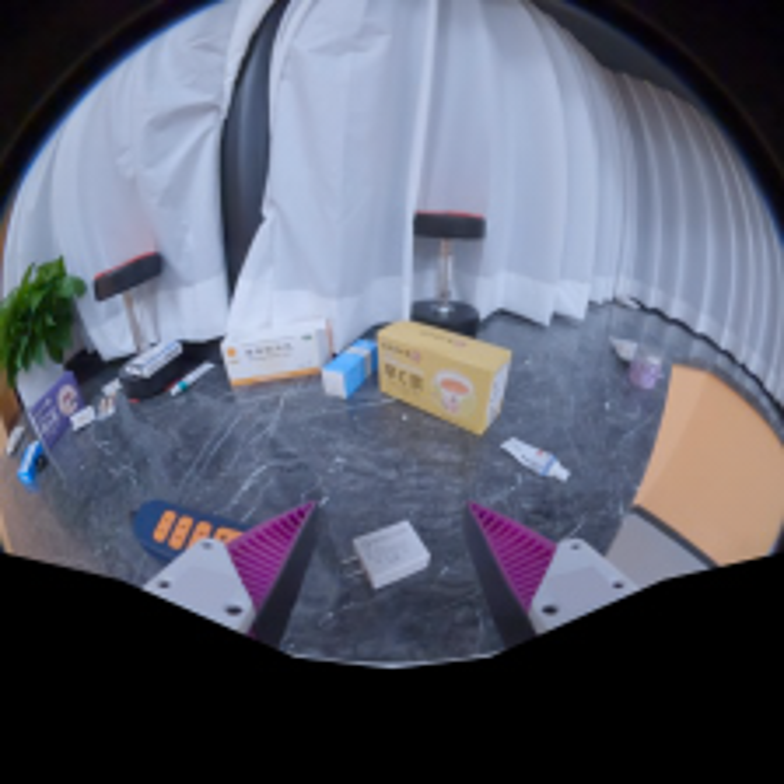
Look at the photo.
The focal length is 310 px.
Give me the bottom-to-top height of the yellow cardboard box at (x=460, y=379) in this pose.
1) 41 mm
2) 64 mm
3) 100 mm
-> 3)
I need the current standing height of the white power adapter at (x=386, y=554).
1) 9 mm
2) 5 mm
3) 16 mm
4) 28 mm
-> 4)
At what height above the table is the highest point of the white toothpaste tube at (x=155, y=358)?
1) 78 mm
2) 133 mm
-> 1)
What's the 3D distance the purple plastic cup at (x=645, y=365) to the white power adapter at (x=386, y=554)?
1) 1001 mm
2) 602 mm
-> 2)
